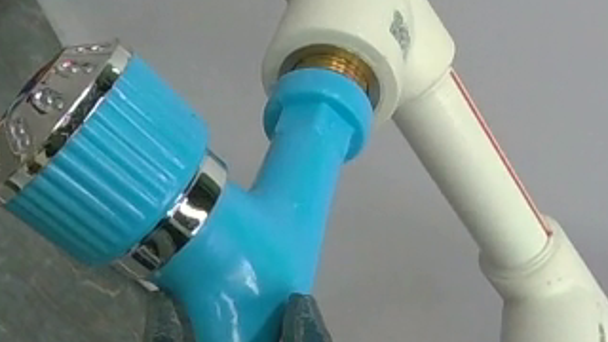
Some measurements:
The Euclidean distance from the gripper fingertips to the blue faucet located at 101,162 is 4.7cm.
